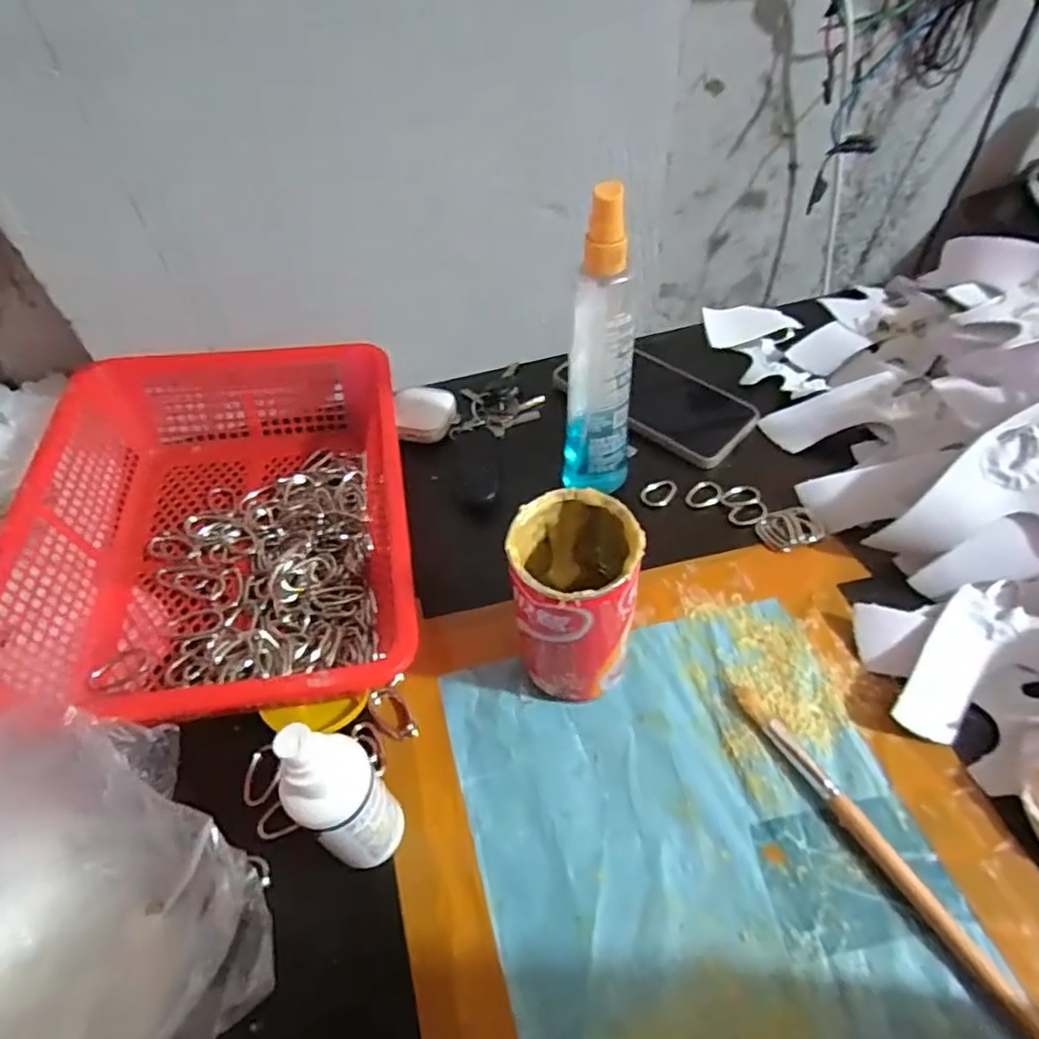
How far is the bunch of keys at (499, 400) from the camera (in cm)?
54.6
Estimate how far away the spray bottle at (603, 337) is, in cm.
41.3
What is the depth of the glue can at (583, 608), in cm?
35.4
